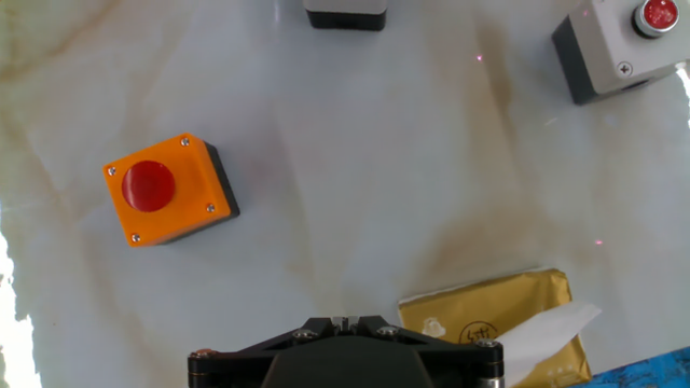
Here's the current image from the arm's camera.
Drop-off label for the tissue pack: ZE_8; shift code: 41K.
<question>How far does the camera sit from point <592, 196>?</question>
<answer>About 17 in from the camera.</answer>
<question>Judging from the image, how far is the orange box at <167, 189> from point <575, 266>?</question>
<answer>I get 14 in.</answer>
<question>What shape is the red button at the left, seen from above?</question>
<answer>Round.</answer>
<question>quick q: point <499, 28> under 40 in from the cam? Write 1 for yes and 0 for no.</question>
<answer>1</answer>
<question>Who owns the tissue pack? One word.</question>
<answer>Unknown</answer>
<question>hey which is further back, point <514, 362> or point <575, 266></question>
<answer>It would be point <575, 266>.</answer>
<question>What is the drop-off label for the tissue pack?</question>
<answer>ZE_8</answer>
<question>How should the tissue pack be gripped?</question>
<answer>Gently, without crushing it.</answer>
